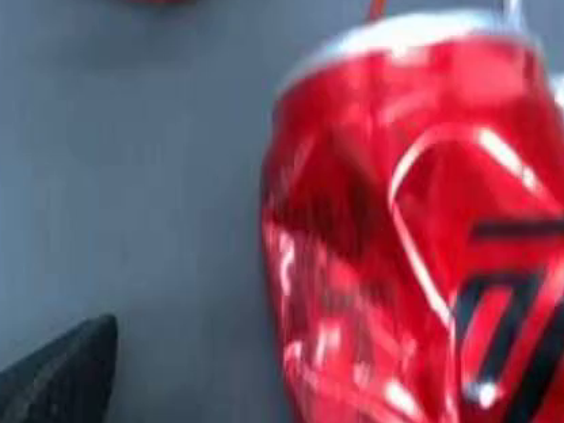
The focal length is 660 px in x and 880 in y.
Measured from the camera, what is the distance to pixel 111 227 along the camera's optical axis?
141 mm

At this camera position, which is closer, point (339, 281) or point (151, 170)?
point (339, 281)

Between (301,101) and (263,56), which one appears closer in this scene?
(301,101)

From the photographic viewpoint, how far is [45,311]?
13.3 cm

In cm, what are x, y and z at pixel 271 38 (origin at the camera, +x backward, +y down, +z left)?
(-16.3, -3.1, 0.2)

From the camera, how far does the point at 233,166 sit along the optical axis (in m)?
0.15

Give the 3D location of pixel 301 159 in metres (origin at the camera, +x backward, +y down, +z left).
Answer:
(-0.114, -0.006, -0.004)

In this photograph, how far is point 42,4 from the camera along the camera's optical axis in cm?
14.6

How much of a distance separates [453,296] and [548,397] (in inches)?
0.84

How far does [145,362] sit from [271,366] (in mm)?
27

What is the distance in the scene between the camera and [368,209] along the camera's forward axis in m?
0.11

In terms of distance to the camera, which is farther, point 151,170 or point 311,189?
point 151,170

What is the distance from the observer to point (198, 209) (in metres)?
0.15

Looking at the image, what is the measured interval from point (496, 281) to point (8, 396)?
0.255 feet

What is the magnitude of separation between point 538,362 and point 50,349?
0.265ft

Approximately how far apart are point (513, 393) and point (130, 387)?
75mm

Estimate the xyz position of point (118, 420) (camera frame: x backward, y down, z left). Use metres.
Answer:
(-0.132, 0.032, 0.032)

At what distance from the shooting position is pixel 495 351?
110mm

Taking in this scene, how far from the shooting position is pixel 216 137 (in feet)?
0.50

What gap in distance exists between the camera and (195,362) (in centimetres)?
14.0

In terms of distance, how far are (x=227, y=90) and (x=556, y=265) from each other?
79 millimetres
